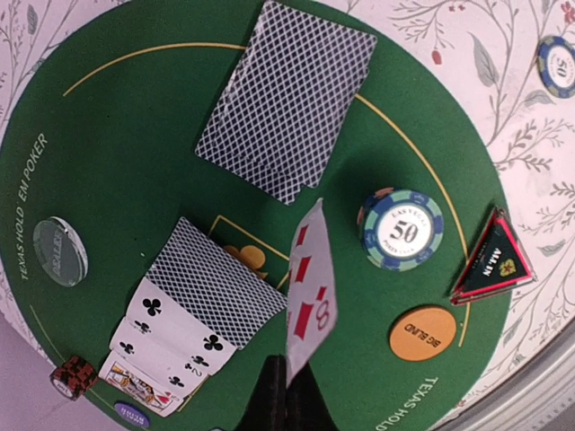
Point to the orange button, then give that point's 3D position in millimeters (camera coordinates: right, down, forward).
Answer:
(424, 332), at (95, 83, 184)

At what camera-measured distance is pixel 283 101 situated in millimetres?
150

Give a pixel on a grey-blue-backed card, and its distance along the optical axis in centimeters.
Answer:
(216, 283), 19.3 centimeters

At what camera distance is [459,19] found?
0.126 meters

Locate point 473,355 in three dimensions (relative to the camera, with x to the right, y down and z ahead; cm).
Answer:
(14.7, 11.2, 19.1)

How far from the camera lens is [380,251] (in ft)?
0.462

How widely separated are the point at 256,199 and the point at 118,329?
0.171 meters

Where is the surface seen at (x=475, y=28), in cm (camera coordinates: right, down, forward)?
(10.6, -10.2, 12.6)

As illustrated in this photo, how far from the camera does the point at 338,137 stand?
0.155 m

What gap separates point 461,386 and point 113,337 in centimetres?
30.4

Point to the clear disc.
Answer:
(59,251)

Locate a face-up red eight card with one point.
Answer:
(311, 287)

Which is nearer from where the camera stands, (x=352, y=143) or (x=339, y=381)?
(x=352, y=143)

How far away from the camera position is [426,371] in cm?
20.0

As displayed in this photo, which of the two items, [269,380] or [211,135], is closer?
[269,380]

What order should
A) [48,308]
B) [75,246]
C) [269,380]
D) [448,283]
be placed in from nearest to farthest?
[269,380] → [448,283] → [75,246] → [48,308]

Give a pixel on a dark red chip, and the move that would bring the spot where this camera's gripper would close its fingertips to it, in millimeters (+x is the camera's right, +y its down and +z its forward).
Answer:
[73,375], offset (-222, 120, 141)

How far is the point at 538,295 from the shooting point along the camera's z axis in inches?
6.71

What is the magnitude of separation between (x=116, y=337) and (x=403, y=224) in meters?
0.242

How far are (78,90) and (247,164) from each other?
0.132m

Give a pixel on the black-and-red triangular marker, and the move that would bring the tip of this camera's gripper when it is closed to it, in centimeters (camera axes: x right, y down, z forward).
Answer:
[493,255], offset (13.0, -2.4, 6.6)

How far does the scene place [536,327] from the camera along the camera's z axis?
7.04 inches

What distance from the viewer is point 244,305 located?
196 mm
